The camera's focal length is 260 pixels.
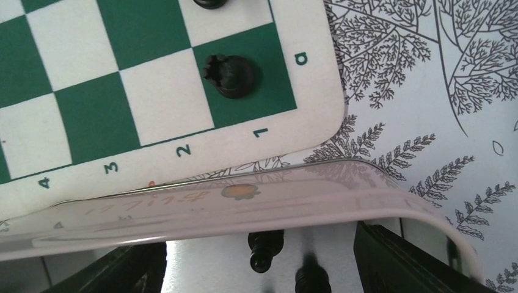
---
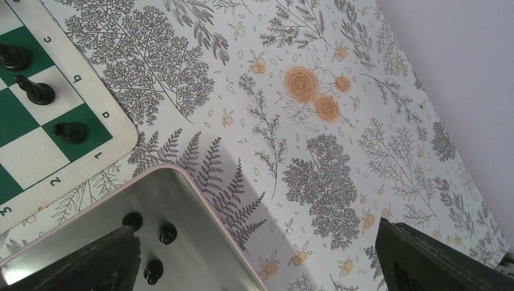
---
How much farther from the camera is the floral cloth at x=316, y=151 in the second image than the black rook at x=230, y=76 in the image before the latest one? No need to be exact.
20 centimetres
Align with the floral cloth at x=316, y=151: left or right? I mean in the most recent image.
Right
